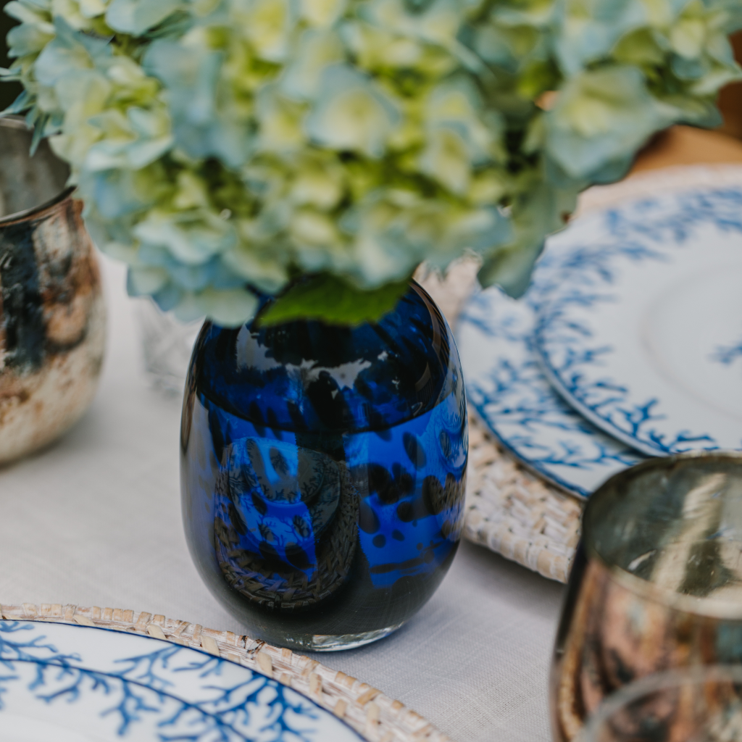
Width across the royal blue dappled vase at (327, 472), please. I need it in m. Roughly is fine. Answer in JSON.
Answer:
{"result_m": 0.12}
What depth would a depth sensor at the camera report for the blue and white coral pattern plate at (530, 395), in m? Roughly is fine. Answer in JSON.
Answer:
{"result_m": 0.71}
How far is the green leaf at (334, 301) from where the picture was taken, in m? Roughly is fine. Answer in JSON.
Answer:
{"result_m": 0.48}
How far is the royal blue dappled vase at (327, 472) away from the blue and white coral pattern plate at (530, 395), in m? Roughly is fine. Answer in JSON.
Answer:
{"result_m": 0.20}
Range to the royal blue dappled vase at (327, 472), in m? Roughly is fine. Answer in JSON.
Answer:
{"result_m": 0.54}
